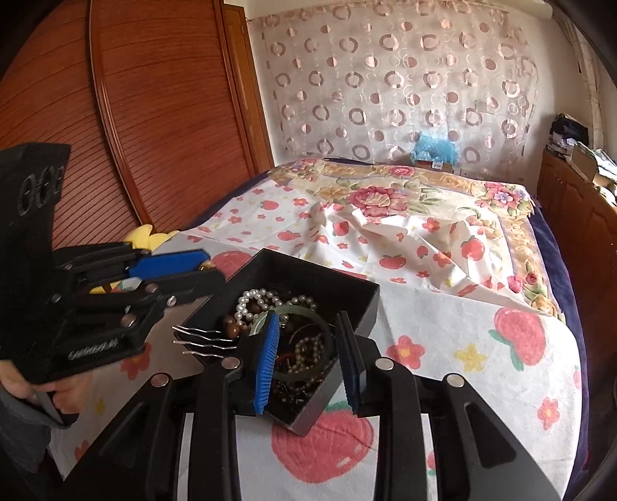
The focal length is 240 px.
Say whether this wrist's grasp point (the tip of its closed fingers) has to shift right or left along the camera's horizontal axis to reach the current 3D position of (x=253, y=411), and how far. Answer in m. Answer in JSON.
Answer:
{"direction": "left", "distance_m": 0.019}

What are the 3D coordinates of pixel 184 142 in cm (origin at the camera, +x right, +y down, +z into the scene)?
(-53.0, -51.0, 83.9)

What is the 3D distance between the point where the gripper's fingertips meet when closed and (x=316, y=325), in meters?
0.090

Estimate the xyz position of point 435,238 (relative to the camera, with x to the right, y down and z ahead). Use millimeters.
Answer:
(424, -71, 702)

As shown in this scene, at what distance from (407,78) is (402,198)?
1166mm

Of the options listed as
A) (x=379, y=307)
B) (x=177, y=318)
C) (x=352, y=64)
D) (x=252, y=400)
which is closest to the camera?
(x=252, y=400)

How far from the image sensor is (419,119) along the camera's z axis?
1445 millimetres

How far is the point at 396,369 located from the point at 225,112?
1280mm

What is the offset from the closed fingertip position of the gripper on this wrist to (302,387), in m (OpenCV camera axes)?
(-0.005, 0.065, 0.040)

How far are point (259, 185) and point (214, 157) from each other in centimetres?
26.9

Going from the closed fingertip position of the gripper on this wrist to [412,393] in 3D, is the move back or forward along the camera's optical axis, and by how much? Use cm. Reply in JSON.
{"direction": "back", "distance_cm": 6.8}

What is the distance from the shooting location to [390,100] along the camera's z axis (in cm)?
143.7

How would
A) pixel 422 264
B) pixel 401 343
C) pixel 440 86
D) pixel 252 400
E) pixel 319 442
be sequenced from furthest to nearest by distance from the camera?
pixel 440 86 > pixel 422 264 > pixel 401 343 > pixel 319 442 > pixel 252 400

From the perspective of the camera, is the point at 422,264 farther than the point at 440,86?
No

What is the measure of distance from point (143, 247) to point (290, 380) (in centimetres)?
58.0

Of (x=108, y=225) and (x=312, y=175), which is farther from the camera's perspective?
(x=312, y=175)

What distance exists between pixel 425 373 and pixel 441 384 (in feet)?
0.424

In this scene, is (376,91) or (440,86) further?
(376,91)

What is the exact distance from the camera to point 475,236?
531 mm

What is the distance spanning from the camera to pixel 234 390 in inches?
2.72

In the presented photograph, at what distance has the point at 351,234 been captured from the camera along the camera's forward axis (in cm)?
77.9

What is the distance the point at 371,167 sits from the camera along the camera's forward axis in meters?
1.208

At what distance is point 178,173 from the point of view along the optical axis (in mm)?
857

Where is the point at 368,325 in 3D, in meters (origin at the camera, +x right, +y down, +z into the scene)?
(0.050, 0.053, 0.184)

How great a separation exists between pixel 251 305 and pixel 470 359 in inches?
8.57

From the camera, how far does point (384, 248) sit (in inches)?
27.67

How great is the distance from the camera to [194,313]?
0.187 metres
